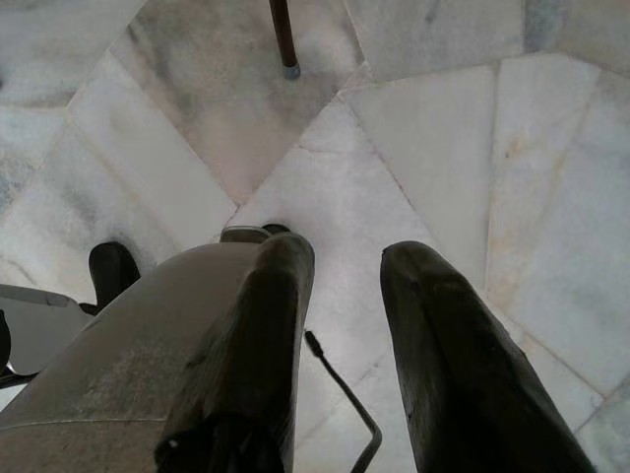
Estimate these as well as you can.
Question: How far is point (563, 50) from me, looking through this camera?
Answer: 58.6 cm

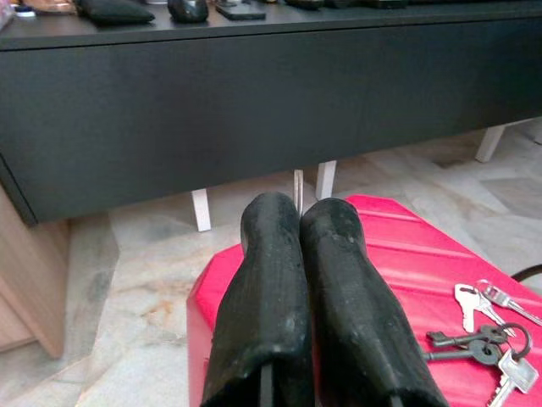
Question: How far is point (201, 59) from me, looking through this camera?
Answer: 62.6 cm

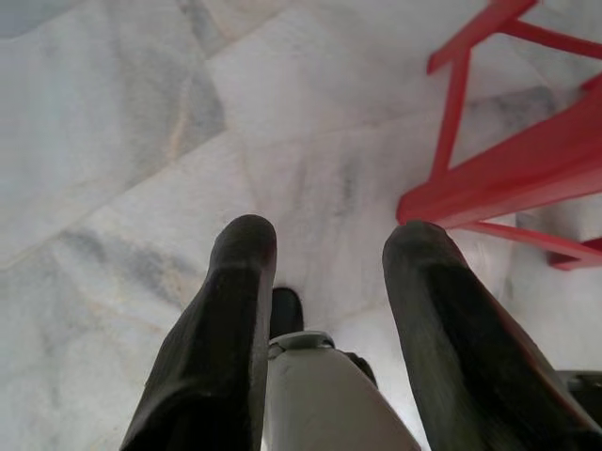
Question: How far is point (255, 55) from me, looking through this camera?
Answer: 66.5 cm

